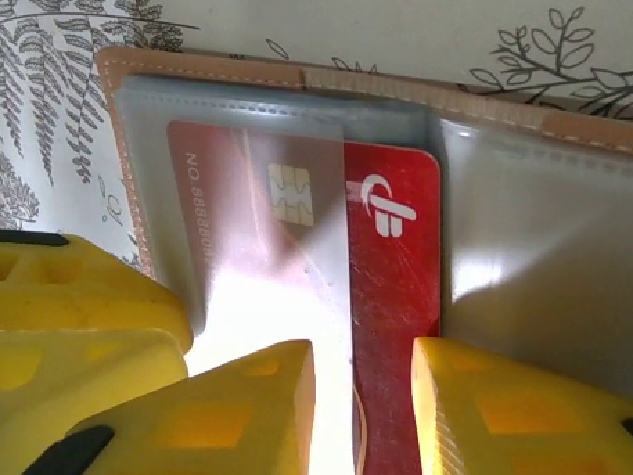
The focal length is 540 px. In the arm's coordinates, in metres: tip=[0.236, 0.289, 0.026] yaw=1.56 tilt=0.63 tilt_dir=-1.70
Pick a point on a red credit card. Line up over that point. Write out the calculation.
Red credit card: pixel (392, 183)
Going straight down, the gripper lands at: (387, 342)
Error right in the picture ≈ 0.001 m
Error up in the picture ≈ 0.033 m
Picture right, in the arm's axes = (cos(yaw), sin(yaw)) = (cos(1.56), sin(1.56)) = (0.011, 1.000)
Picture up, in the arm's axes = (-sin(yaw), cos(yaw)) = (-1.000, 0.011)
Move = error right × picture right + error up × picture up = 0.001 × (0.011, 1.000) + 0.033 × (-1.000, 0.011) = (-0.033, 0.001) m
Target = tip + move = (0.236, 0.289) + (-0.033, 0.001) = (0.203, 0.290) m
Length of the move = √((-0.033)² + 0.001²) = 0.033 m
Already lined up (within 0.02 m)? 0.033 ≥ 0.02, so no
